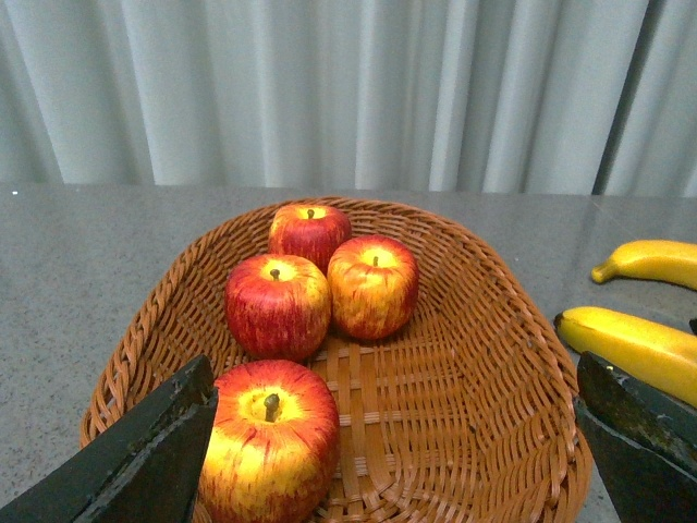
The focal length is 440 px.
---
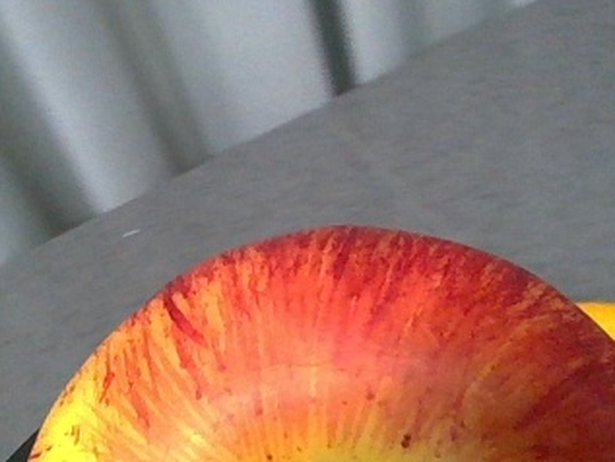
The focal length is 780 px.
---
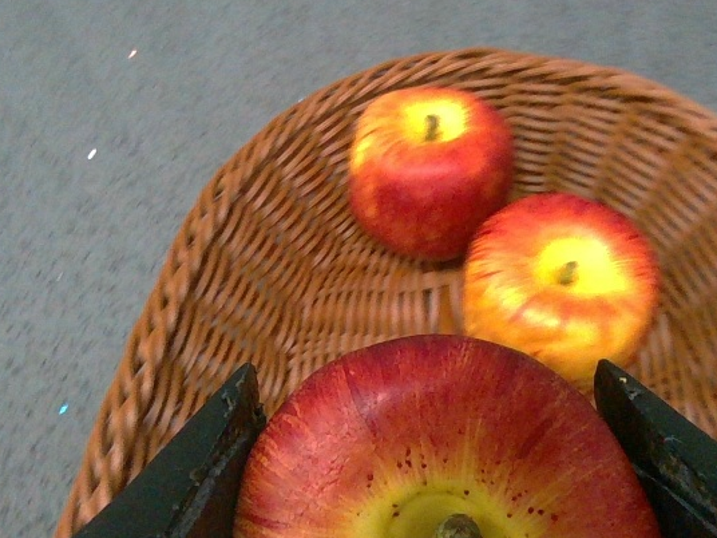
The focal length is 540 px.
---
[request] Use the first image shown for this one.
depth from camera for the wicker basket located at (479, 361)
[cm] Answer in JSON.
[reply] {"estimate_cm": 27.8}
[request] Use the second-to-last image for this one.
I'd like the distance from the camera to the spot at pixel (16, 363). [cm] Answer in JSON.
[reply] {"estimate_cm": 36.8}
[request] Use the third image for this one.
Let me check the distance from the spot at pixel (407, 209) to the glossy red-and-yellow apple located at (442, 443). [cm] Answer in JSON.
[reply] {"estimate_cm": 13.8}
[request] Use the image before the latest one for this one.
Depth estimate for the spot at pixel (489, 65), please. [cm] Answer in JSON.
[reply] {"estimate_cm": 46.7}
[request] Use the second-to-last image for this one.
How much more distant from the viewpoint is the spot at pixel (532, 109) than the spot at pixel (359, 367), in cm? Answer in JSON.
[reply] {"estimate_cm": 35.9}
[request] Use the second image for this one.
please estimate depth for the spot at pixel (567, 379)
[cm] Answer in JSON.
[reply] {"estimate_cm": 6.7}
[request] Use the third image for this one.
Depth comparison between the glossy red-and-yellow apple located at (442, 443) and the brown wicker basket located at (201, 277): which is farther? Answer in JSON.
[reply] {"estimate": "brown wicker basket"}
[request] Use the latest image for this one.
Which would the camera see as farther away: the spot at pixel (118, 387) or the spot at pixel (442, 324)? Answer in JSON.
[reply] {"estimate": "spot at pixel (442, 324)"}
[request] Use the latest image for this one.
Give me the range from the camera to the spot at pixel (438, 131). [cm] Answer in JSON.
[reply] {"estimate_cm": 20.5}
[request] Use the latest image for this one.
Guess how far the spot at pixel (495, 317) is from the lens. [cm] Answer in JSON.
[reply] {"estimate_cm": 17.2}
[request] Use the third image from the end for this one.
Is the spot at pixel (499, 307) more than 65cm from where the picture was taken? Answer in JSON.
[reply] {"estimate": false}
